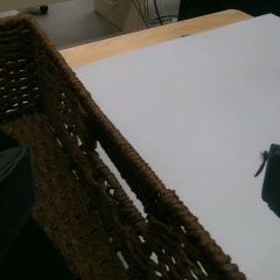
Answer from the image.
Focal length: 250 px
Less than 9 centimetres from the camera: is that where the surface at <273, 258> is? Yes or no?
No.

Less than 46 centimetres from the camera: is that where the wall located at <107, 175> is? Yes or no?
Yes.

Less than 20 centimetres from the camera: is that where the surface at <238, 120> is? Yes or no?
No.

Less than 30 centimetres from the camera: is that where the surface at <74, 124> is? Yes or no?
Yes.

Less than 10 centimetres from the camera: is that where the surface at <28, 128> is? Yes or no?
No.

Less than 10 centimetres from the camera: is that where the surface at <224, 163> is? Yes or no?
No.

